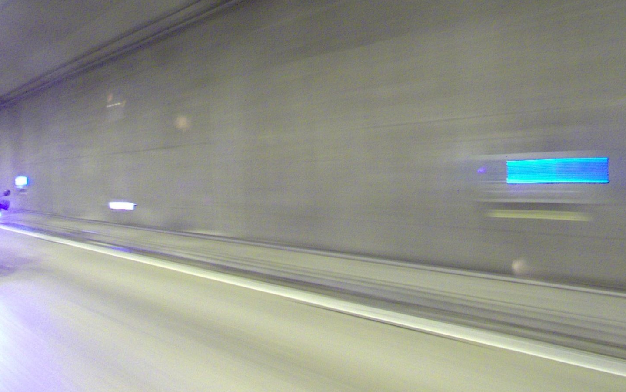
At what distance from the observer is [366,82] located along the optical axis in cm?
665

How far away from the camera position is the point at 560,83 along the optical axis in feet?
16.2

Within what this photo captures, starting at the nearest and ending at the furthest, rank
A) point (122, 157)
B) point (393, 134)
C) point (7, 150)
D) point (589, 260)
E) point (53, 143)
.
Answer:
point (589, 260)
point (393, 134)
point (122, 157)
point (53, 143)
point (7, 150)

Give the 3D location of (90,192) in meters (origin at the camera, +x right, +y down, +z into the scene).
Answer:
(-7.04, -0.11, 13.60)

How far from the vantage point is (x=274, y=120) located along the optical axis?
26.2 feet

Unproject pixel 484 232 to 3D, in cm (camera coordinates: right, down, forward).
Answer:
(221, 45, 566)

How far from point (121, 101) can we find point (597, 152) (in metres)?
11.2

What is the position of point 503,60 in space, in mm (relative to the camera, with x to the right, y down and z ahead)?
(2371, -1636, 5365)

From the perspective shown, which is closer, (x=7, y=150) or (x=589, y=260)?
(x=589, y=260)

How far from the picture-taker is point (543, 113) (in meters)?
5.12

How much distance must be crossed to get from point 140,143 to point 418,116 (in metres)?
7.98

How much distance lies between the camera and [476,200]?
574 cm

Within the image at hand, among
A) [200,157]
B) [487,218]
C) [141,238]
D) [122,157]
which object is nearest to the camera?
[487,218]

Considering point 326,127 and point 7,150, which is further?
point 7,150

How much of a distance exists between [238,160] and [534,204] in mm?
5482

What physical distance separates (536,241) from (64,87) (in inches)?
587

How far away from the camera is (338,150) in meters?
7.07

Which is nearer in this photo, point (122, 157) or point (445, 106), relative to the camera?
point (445, 106)

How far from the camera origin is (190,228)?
1000 cm

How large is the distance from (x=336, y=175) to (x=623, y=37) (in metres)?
4.07

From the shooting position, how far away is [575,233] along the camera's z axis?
499cm

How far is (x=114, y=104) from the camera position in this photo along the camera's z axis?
12.1m

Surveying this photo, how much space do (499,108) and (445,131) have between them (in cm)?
76
